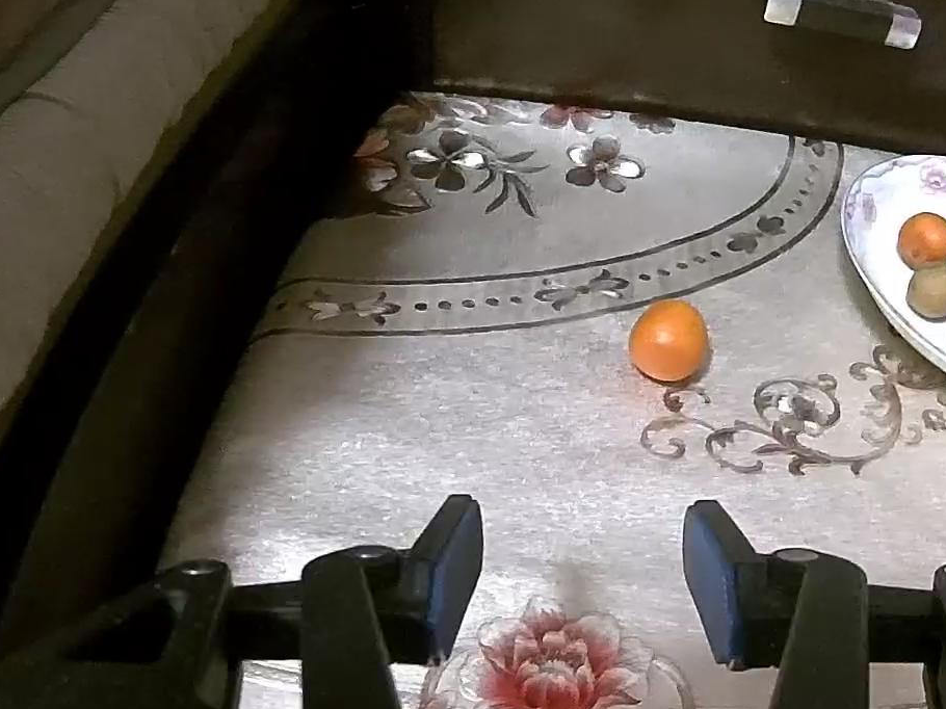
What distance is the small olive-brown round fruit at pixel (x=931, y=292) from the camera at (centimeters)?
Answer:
33.5cm.
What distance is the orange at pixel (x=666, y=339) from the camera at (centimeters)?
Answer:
29.8cm.
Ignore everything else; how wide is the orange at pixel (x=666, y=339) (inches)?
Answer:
1.2in.
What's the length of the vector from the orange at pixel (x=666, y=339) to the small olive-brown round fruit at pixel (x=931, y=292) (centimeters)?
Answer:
13.8cm.
